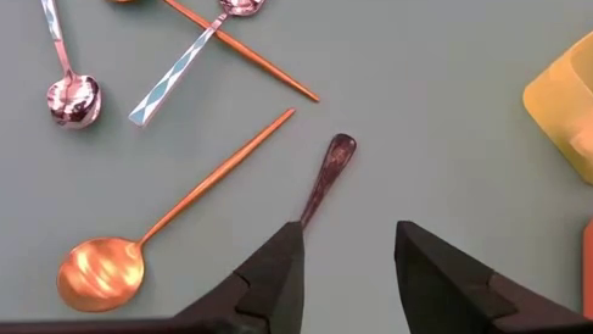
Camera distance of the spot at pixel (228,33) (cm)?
33.9cm
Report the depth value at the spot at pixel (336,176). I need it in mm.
312mm
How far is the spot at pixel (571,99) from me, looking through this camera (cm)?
30.6cm
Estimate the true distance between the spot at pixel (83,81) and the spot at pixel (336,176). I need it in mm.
202mm
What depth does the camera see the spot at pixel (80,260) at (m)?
0.254m
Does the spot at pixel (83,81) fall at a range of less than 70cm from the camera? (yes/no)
Yes
